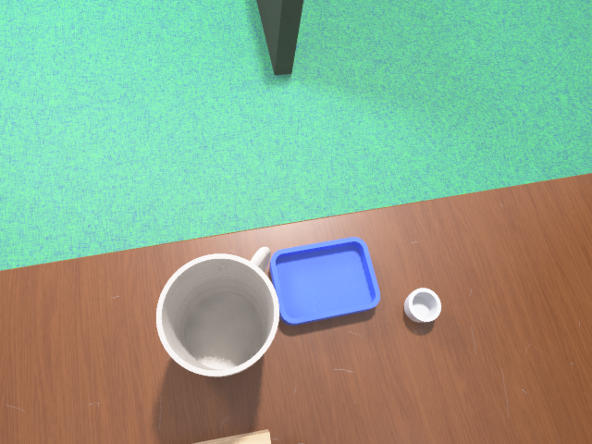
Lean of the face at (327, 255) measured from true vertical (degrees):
90
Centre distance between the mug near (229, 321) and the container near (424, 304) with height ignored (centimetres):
22.5
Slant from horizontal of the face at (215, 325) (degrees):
0
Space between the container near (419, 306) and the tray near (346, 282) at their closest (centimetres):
3.2
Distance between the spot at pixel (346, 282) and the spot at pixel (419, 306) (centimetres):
9.0
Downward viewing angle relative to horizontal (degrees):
68
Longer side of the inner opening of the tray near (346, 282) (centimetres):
10.4
